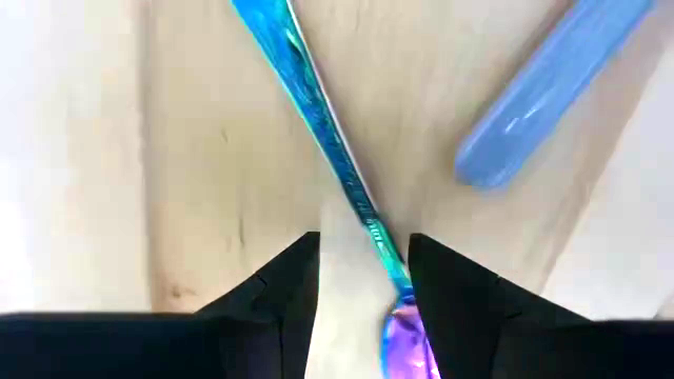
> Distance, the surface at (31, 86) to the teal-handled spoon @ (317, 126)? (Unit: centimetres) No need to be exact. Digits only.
8
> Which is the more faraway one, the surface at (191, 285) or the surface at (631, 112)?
surface at (191, 285)
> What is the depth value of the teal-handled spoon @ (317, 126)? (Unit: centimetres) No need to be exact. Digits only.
10
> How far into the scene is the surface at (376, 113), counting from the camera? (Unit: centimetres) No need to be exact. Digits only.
10
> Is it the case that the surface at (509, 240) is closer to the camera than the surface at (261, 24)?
No
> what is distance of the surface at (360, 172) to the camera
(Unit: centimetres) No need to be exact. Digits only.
10
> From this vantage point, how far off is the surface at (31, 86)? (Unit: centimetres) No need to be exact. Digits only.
9
